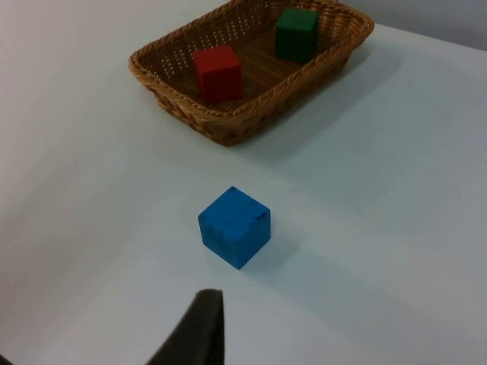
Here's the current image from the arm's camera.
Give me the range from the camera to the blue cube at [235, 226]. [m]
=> 0.42 m.
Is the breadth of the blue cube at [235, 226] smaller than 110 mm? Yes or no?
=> yes
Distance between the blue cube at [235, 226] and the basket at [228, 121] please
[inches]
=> Somewhere around 5 in.
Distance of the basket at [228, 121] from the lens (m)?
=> The camera is 0.49 m from the basket at [228, 121].
